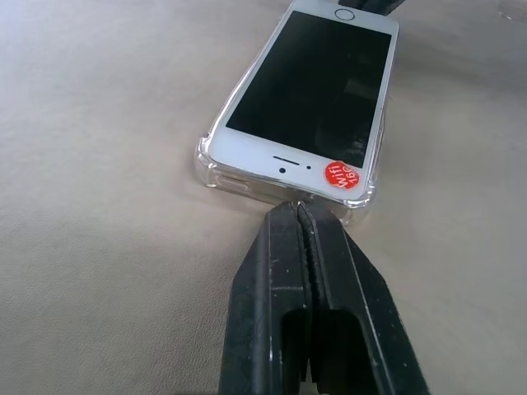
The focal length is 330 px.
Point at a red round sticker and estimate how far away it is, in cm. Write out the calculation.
Location: (340, 175)
Edges: (326, 165), (354, 187)
Size in the image = √((354 − 326)² + (187 − 165)²) = 36 px
True size ≈ 1.2 cm
Distance from the camera = focal length × true size / size in the image = 330 × 1.2 / 36 = 11.0 cm
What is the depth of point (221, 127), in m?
0.111
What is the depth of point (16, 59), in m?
0.140
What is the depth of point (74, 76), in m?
0.137
